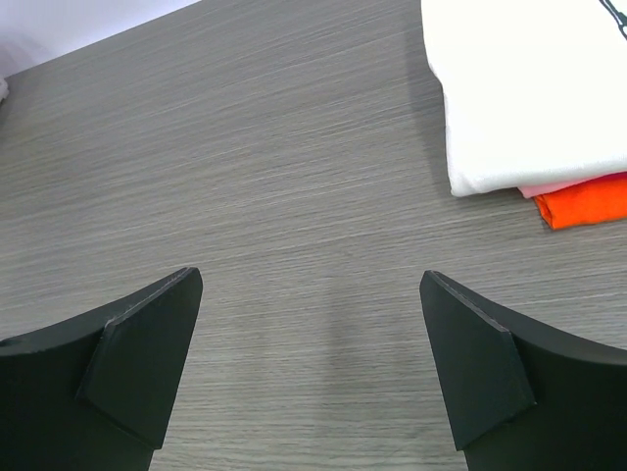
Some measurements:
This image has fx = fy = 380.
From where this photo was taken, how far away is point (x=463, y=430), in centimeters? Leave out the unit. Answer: 10.7
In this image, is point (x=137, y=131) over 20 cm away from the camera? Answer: yes
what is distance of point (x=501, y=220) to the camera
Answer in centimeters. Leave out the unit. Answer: 26.6
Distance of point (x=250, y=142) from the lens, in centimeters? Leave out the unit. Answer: 38.6
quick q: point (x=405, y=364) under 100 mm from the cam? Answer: no
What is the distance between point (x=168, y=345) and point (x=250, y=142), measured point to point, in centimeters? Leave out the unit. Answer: 29.7
